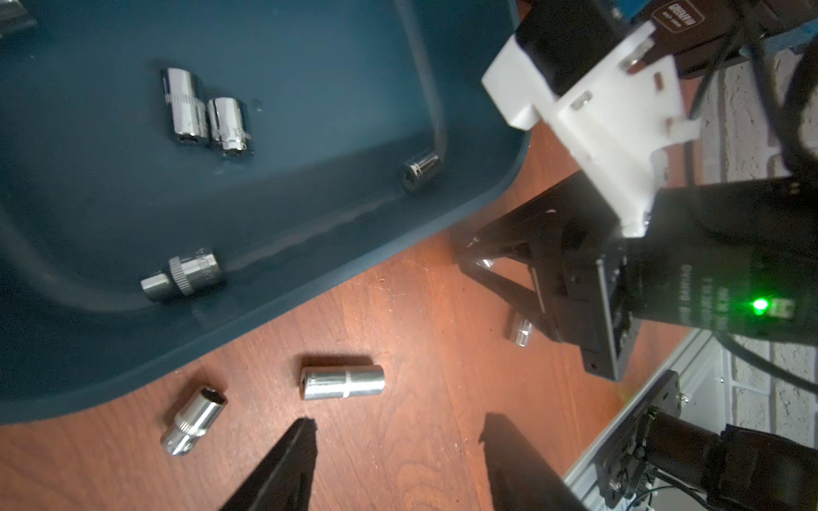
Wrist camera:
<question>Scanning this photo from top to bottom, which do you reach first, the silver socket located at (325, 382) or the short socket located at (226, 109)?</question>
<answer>The short socket</answer>
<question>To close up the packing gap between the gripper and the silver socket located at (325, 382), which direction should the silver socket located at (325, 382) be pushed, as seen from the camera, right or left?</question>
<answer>Right</answer>
